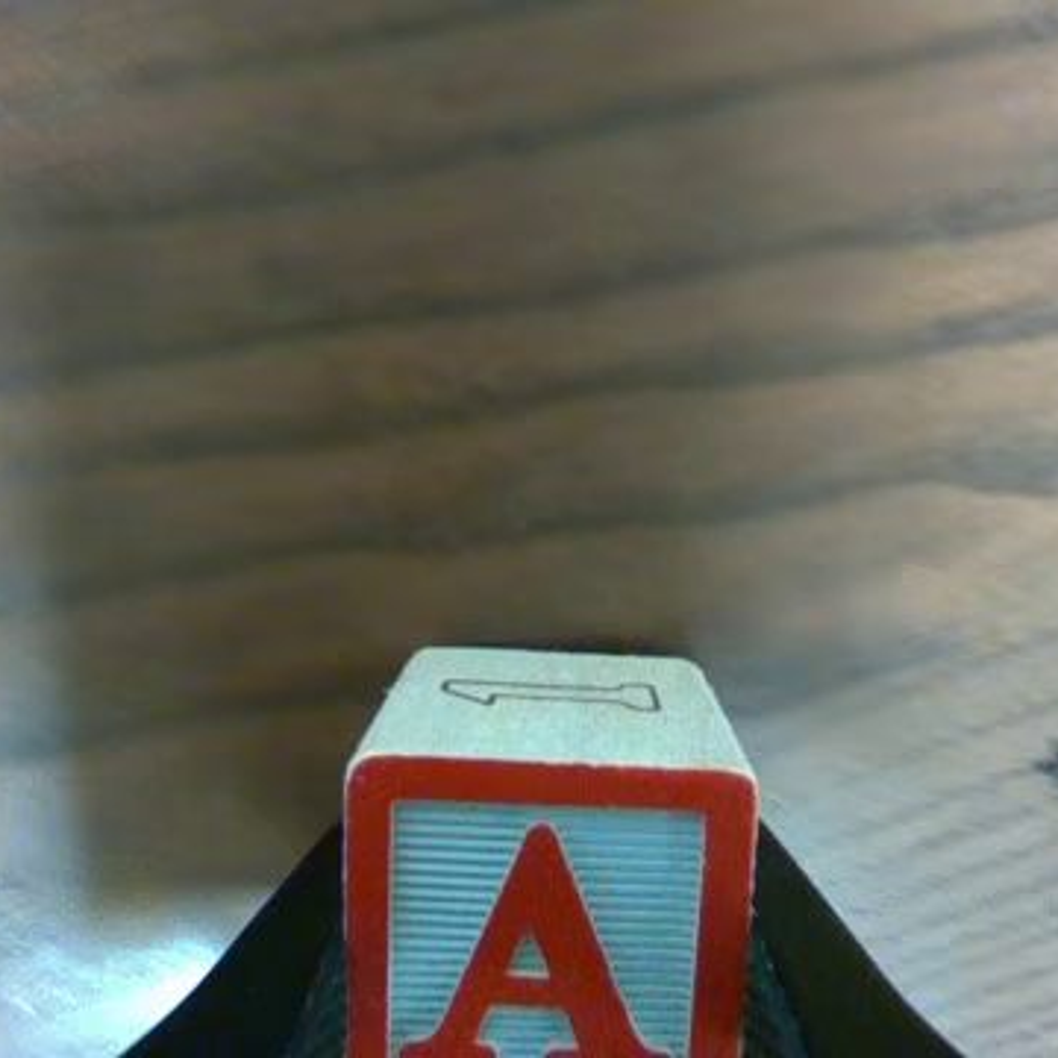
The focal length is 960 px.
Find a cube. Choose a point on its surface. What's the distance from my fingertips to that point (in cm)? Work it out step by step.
Where the fingertips would meet: pixel (524, 868), depth ~ 9.5 cm
Cube: pixel (548, 792), depth ~ 6.7 cm
Forward = object depth - fingertip depth = 6.7 - 9.5 = -2.8 cm
Right of the fingertips ~ 0.2 cm
Down from the fingertips ~ -1.5 cm
Total distance = sqrt(forward**2 + right**2 + down**2) = sqrt((-2.8)**2 + 0.2**2 + (-1.5)**2) = 3.2 cm
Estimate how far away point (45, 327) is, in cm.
8.7
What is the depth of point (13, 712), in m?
0.093
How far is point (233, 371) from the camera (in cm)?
9.0
